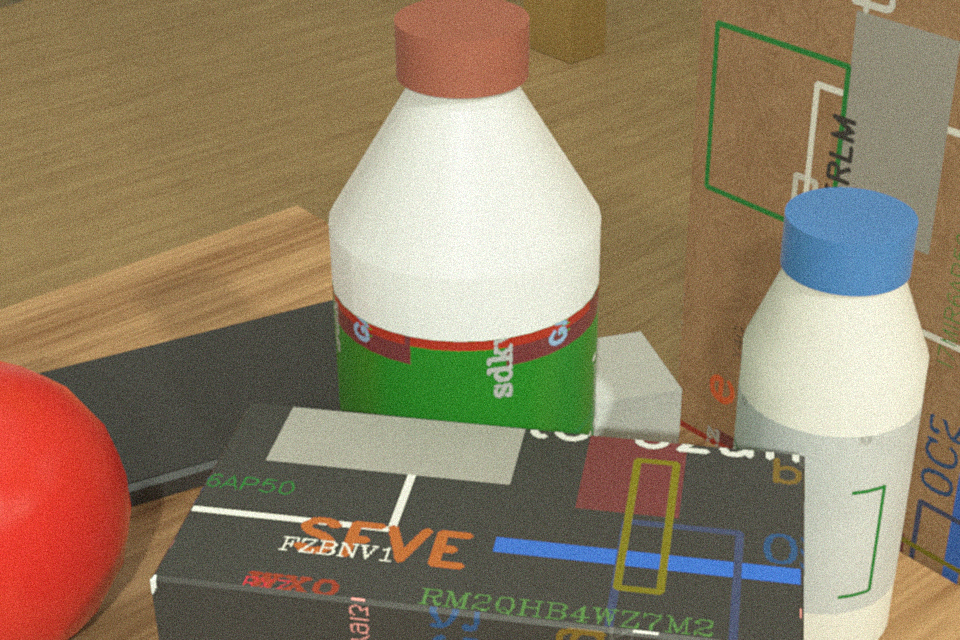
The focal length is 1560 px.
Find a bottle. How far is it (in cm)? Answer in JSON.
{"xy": [841, 395], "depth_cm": 35.8}
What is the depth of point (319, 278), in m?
0.576
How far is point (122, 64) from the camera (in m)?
3.076
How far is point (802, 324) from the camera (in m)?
0.359
